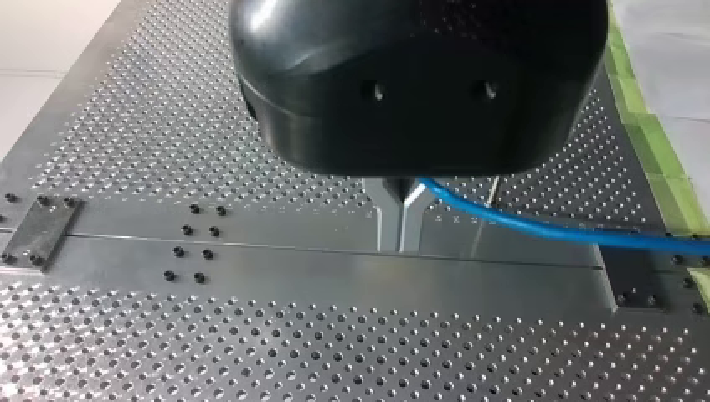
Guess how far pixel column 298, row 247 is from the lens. 0.55m.
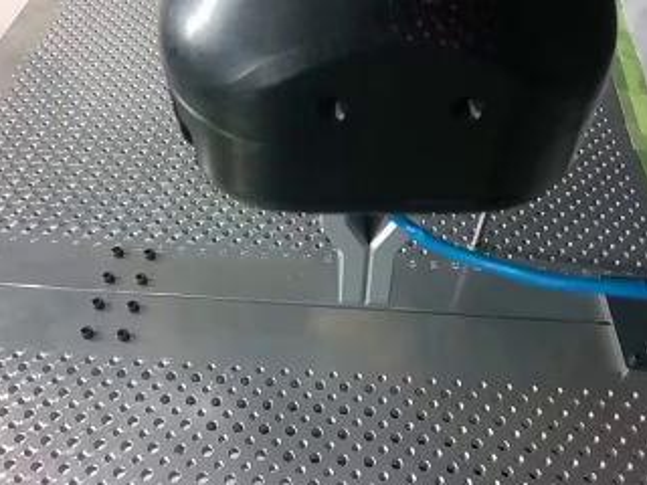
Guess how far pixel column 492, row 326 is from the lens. 0.53m.
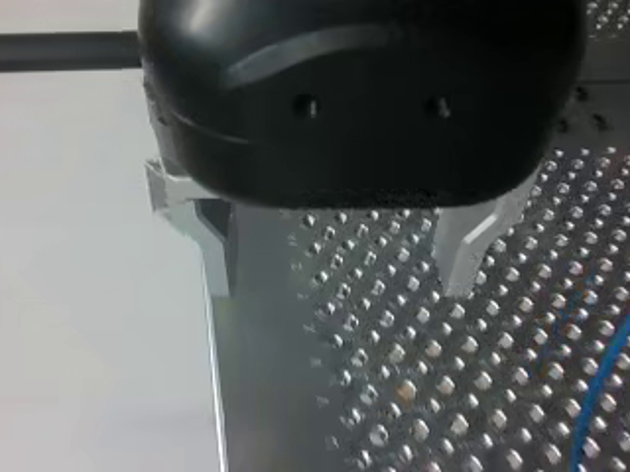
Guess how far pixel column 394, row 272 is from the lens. 0.34m.
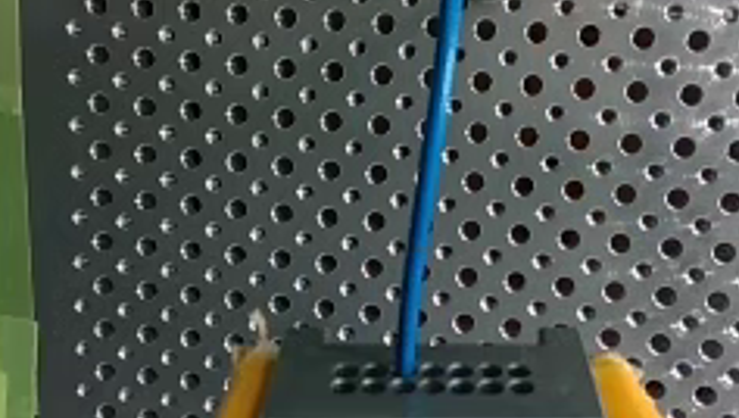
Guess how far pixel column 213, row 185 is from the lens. 0.40m.
